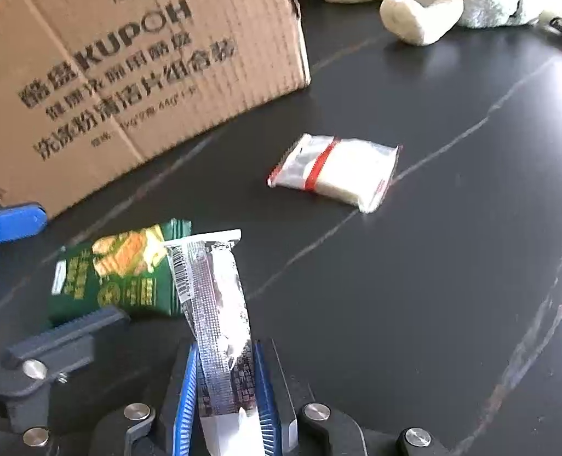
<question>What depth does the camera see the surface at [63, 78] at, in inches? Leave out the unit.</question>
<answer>5.5</answer>
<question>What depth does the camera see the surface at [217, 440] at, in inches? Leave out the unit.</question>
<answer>3.8</answer>
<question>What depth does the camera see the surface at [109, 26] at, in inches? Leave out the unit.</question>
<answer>5.3</answer>
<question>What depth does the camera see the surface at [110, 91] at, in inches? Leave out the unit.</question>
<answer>6.4</answer>
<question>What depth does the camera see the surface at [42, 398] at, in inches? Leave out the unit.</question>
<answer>3.0</answer>
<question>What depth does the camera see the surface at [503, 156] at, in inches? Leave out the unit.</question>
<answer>6.6</answer>
